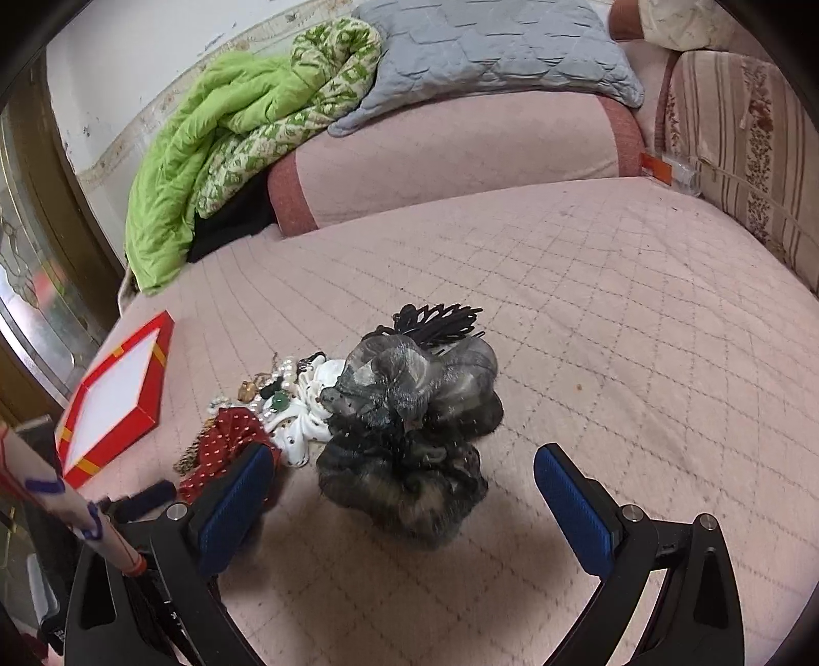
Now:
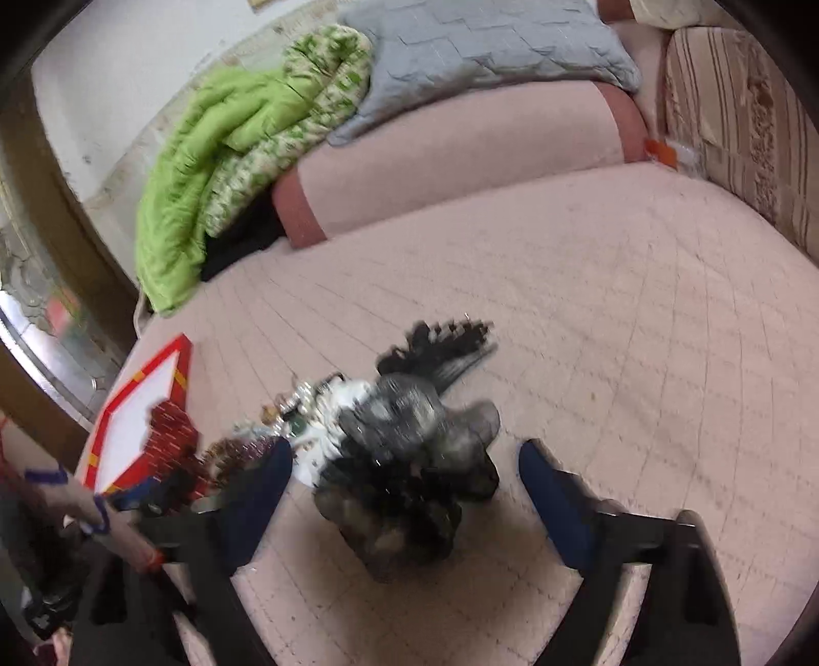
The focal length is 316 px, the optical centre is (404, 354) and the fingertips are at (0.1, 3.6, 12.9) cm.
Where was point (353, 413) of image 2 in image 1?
[337, 389]
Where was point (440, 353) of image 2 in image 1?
[427, 338]
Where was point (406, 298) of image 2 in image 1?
[394, 286]
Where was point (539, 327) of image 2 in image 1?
[526, 319]
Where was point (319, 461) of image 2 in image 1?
[296, 439]
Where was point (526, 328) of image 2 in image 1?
[513, 320]
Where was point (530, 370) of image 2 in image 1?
[516, 359]
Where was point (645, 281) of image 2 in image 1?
[633, 283]
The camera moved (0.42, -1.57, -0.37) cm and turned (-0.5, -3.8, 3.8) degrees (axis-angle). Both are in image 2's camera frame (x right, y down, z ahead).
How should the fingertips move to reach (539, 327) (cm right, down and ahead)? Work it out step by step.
Same point in image 1: (526, 319)
Lens distortion: small
With the camera's turn undone = (526, 319) rotated by (0.5, 3.8, -3.8) degrees = (548, 306)
Disparity in y = 306 - 327 = -21 px
Pixels from centre = 306 - 354 = -48 px
Depth = (focal length · move down - pixels from centre · move ahead) / disparity = (316 · (-1.57) - (-48) · (-0.37)) / (-21) = (-496.12 - 17.76) / (-21) = -513.88 / (-21) = 24.5 cm
Right of the camera ≈ 11.3 cm
Down from the camera ≈ -2.2 cm
Offset = (right, down, depth) - fingertips = (11.3, -2.2, 24.5) - (0.1, 3.6, 12.9) = (11.2, -5.8, 11.6) cm
Would the fingertips close on that exact spot? no
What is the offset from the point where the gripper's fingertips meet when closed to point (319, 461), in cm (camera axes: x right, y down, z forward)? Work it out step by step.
Same point in image 1: (296, 439)
Lens distortion: too large to triangulate
Depth ≈ 19.9 cm
Right of the camera ≈ -5.7 cm
Down from the camera ≈ 7.3 cm
Offset = (right, down, depth) - fingertips = (-5.7, 7.3, 19.9) - (0.1, 3.6, 12.9) = (-5.8, 3.7, 7.0) cm
Would the fingertips close on that exact spot? no
